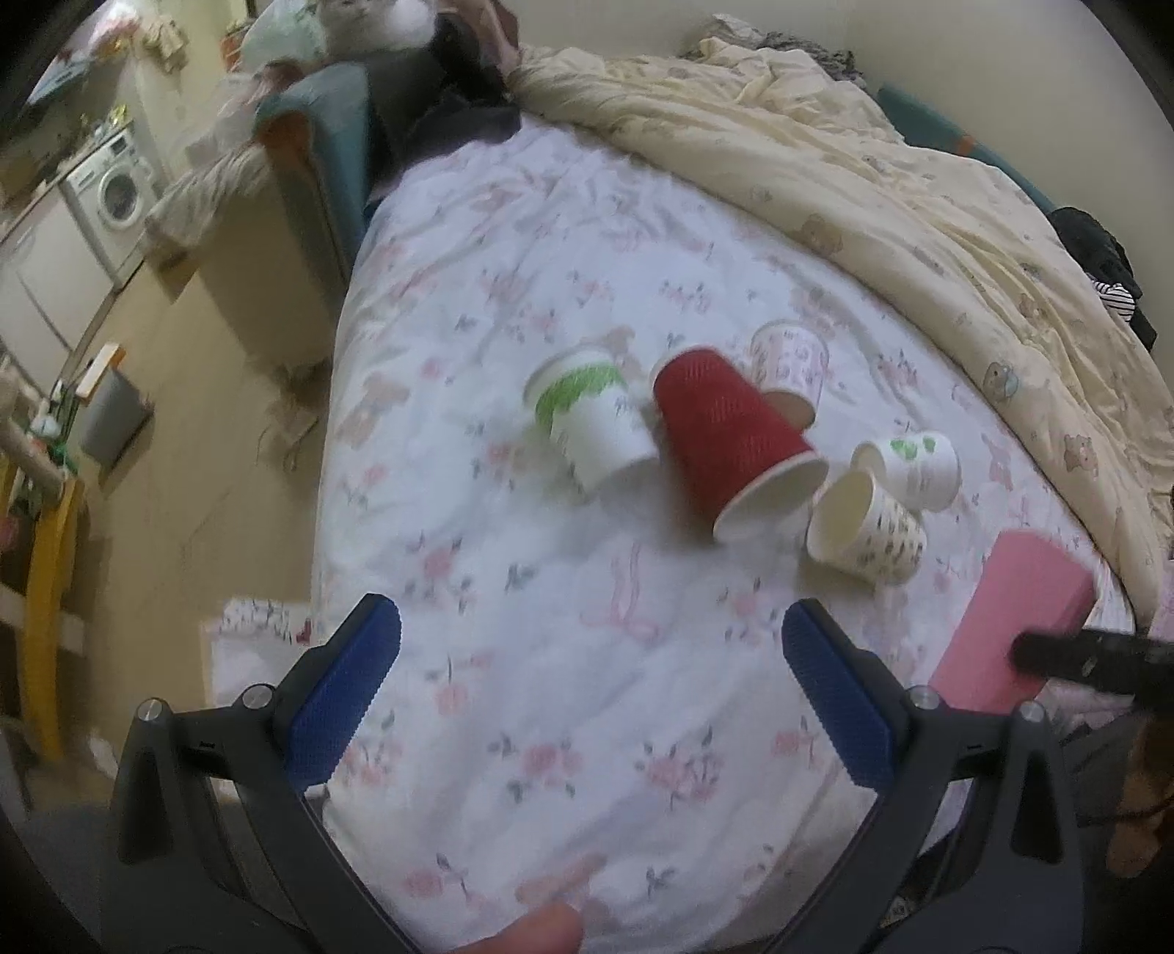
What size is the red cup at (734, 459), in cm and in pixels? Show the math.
Real span ≈ 13.3 cm
Opposite edges: (657, 372), (784, 515)
Span in the image = √((784 - 657)² + (515 - 372)²) = 191 px
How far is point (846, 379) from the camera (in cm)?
39.0
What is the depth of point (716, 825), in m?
0.19
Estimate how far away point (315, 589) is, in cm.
24.2
